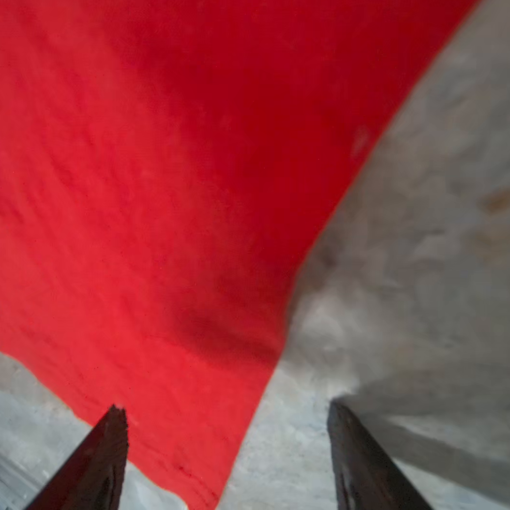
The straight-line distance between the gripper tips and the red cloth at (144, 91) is 88 mm.
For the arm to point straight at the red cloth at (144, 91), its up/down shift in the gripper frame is 81 mm up.
